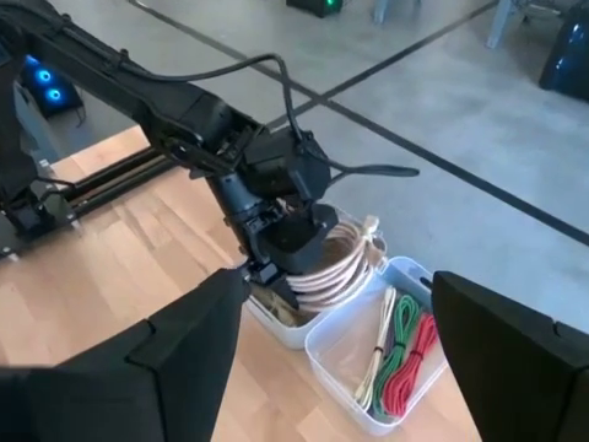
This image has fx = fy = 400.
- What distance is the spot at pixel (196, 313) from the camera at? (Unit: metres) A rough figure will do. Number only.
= 0.08
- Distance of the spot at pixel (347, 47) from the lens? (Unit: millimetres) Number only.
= 3026
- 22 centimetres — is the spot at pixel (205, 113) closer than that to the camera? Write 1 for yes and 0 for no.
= 0
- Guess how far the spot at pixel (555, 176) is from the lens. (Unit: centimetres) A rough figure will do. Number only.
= 196
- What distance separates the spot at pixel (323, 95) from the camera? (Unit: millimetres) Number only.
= 2563
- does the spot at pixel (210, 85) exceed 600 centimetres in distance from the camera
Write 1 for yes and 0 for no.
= 0
